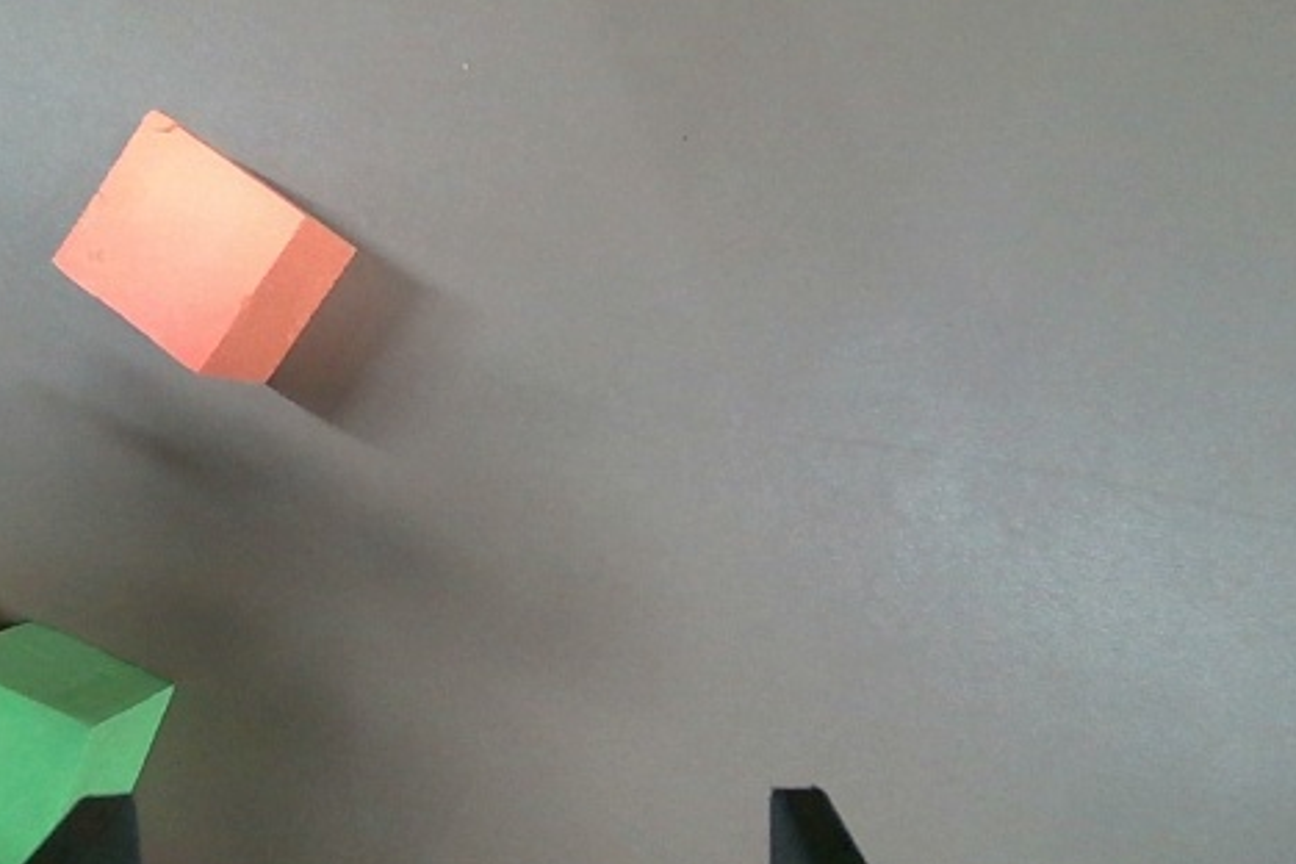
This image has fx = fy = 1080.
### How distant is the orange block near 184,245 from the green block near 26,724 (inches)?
6.1in

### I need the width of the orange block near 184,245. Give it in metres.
0.078m

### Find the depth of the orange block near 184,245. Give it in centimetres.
32.6cm

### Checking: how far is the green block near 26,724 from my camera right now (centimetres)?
33.0cm

